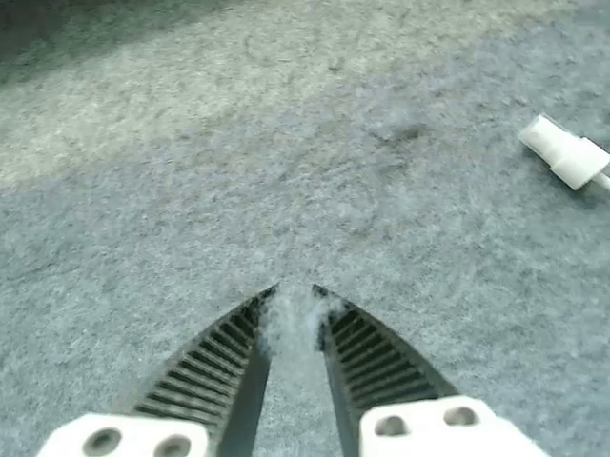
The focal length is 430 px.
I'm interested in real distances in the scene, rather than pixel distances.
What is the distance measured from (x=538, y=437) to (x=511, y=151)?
14.6 cm

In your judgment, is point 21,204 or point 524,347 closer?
point 524,347

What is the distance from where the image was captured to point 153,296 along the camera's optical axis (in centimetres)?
25.2

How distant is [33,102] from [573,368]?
1.228ft

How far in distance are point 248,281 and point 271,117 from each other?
10.4 cm

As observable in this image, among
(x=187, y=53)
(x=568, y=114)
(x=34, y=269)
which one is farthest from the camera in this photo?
(x=187, y=53)

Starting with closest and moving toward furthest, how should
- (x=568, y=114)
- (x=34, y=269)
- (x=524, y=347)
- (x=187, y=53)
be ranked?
(x=524, y=347) < (x=568, y=114) < (x=34, y=269) < (x=187, y=53)

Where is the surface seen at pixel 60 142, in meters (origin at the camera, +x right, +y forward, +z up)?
(-0.167, 0.295, 0.058)

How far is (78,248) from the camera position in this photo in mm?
269

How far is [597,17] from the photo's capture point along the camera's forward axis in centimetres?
25.3

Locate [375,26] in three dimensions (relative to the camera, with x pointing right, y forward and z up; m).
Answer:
(0.045, 0.278, 0.130)

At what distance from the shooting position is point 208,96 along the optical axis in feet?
0.93

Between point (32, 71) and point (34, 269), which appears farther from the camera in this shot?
point (32, 71)

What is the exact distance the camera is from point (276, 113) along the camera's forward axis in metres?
0.27

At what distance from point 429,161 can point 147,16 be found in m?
0.23

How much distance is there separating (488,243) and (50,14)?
356 millimetres

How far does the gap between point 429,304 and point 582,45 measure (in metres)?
0.18

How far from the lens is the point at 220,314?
0.794 ft

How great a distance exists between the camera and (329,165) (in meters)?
0.26

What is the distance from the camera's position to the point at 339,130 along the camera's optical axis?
0.26 metres

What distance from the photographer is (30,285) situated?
0.880 ft

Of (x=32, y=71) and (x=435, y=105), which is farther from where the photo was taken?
(x=32, y=71)

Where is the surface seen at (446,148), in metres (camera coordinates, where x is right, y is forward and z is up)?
(0.081, 0.246, 0.046)
